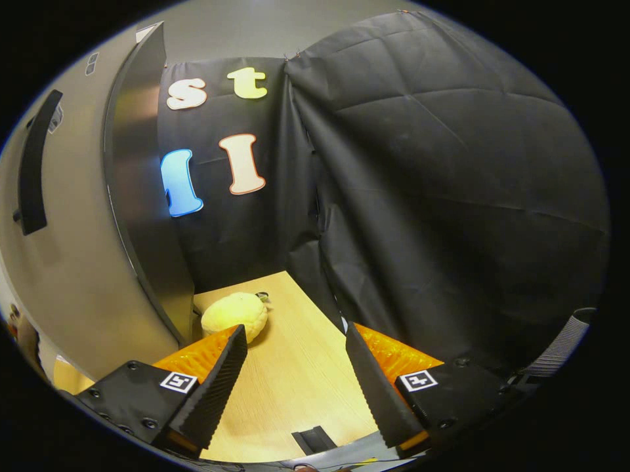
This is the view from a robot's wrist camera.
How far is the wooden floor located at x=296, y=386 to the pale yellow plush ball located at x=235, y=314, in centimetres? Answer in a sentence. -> The 3D distance between the wooden floor located at x=296, y=386 and the pale yellow plush ball located at x=235, y=314 comes to 24.6 centimeters.
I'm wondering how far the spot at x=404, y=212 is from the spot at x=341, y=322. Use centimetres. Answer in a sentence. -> A string stretched from the spot at x=341, y=322 to the spot at x=404, y=212 would measure 69.5 centimeters.
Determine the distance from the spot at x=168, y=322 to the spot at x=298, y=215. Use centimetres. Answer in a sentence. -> The segment joining the spot at x=168, y=322 and the spot at x=298, y=215 has a length of 78.5 centimeters.
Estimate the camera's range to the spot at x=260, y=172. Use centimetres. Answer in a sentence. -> In this image, the depth of the spot at x=260, y=172 is roughly 89.1 centimeters.
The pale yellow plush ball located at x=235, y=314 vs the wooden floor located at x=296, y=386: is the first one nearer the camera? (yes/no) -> No.
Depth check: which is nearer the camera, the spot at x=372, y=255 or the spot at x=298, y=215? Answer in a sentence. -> Of the spot at x=372, y=255 and the spot at x=298, y=215, the one in front from the camera's view is the spot at x=372, y=255.
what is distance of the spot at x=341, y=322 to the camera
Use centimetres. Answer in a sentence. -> From the look of it, the spot at x=341, y=322 is 97.8 centimeters from the camera.
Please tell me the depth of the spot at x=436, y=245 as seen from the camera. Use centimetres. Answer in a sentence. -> Along the camera's viewing axis, the spot at x=436, y=245 is 58.2 centimeters out.
